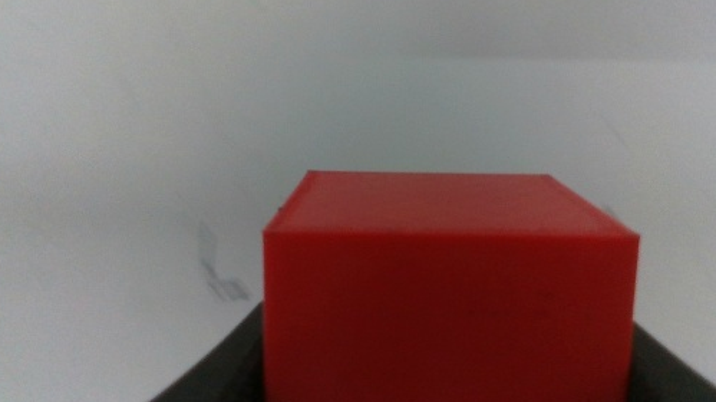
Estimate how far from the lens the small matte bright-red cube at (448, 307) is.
~9.2 centimetres.
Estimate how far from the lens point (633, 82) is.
~23.9 centimetres.
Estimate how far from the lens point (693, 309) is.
~24.1 centimetres.
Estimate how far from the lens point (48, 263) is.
~25.2 centimetres.
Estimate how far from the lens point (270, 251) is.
~9.3 centimetres.
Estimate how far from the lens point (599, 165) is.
~24.1 centimetres.
